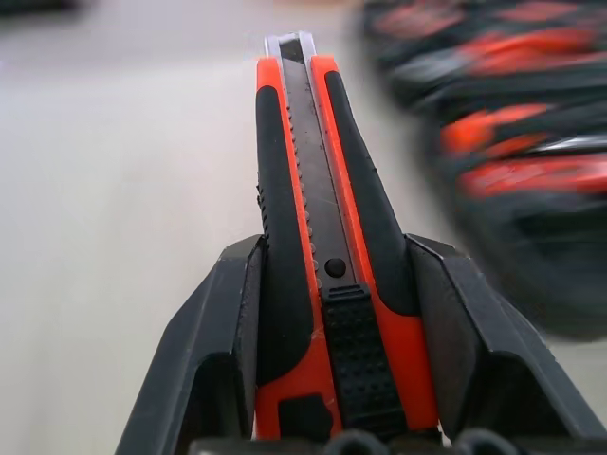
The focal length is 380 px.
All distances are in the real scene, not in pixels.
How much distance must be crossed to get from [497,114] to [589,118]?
0.151ft

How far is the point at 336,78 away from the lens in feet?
0.397

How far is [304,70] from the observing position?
12.5cm

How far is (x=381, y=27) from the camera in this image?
9.87 inches

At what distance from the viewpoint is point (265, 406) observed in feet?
0.233

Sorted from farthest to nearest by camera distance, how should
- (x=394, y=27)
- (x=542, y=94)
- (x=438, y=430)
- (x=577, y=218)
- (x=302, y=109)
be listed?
(x=394, y=27)
(x=542, y=94)
(x=577, y=218)
(x=302, y=109)
(x=438, y=430)

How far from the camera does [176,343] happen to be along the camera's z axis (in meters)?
0.061

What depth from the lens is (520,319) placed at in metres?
0.062

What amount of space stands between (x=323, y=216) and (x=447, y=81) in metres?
0.158

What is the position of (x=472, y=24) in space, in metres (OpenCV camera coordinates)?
(0.113, -0.137, 0.250)

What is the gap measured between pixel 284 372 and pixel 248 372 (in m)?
0.011

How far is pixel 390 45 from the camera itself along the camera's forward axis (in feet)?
0.769

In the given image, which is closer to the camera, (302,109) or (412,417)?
(412,417)

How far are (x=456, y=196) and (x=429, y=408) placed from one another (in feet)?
0.401

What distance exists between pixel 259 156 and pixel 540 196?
0.125 m

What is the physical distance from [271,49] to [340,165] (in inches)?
2.42

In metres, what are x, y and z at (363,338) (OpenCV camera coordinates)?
(0.012, 0.022, 0.076)

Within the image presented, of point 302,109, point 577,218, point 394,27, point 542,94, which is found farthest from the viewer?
point 394,27

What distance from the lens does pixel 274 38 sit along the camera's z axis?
13.8 centimetres

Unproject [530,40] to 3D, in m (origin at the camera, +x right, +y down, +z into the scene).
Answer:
(0.143, -0.119, 0.235)

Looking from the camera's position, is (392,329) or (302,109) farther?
(302,109)

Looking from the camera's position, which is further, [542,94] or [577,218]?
[542,94]

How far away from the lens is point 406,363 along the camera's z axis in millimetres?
74
